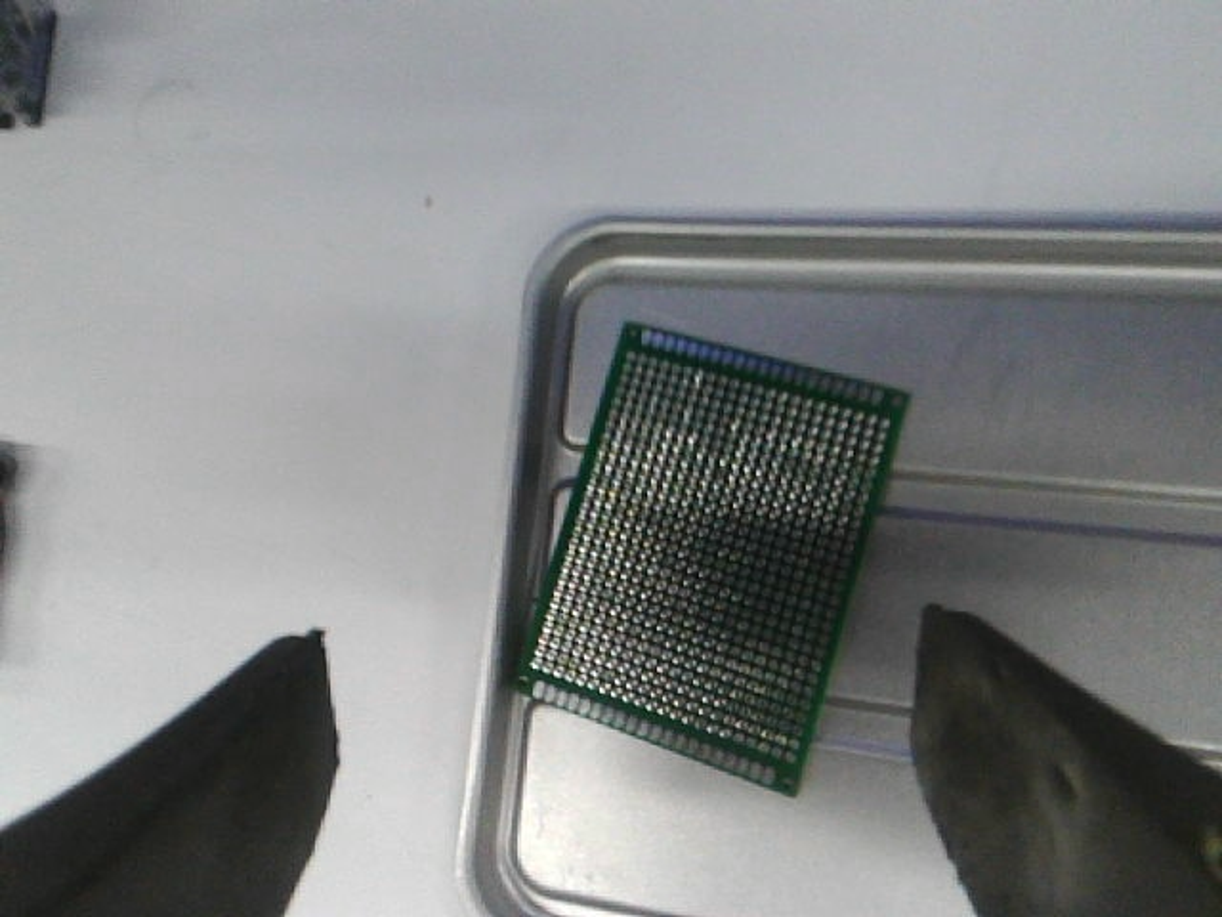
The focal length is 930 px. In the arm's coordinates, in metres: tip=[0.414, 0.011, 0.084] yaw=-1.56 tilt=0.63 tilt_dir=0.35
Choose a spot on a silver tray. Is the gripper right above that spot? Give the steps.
Silver tray: pixel (1054, 497)
Spot straight below the gripper: (705, 677)
Error right in the image ≈ 0.066 m
Error up in the image ≈ 0.030 m
Image right, in the arm's axes = (cos(yaw), sin(yaw)) = (cos(-1.56), sin(-1.56)) = (0.011, -1.000)
Image up, in the arm's axes = (-sin(yaw), cos(yaw)) = (1.000, 0.011)
Move = error right × image right + error up × image up = 0.066 × (0.011, -1.000) + 0.030 × (1.000, 0.011) = (0.031, -0.066) m
Goal = tip + move = (0.414, 0.011) + (0.031, -0.066) = (0.445, -0.055) m
Length of the move = √(0.031² + (-0.066)²) = 0.073 m
Lined up (within 0.02 m)? 0.073 ≥ 0.02, so no
